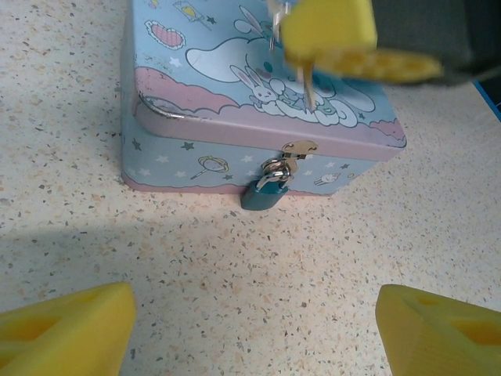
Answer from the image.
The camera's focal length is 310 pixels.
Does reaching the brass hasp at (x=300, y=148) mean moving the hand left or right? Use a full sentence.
To bring the tool in line with the brass hasp at (x=300, y=148), nudge it right.
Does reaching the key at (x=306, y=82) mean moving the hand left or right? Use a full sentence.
To bring the tool in line with the key at (x=306, y=82), nudge it right.
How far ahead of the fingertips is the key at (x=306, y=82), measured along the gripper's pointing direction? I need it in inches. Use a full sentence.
The forward distance from the fingertips along the tool axis to the key at (x=306, y=82) is 2.7 in.
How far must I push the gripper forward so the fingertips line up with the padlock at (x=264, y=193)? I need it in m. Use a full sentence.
In the gripper's forward direction, the gap from the tips to the padlock at (x=264, y=193) measures 0.103 m.
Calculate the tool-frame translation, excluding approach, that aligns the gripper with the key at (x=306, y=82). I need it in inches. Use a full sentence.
To line the gripper up with the key at (x=306, y=82) in its own frame, it should move 0.8 in right and 2.1 in up.
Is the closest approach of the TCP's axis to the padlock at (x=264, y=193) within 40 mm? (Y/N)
Y
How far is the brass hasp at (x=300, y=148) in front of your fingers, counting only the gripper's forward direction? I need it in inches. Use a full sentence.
Looking down the gripper's axis, the fingertips are behind the brass hasp at (x=300, y=148) by 3.7 in.
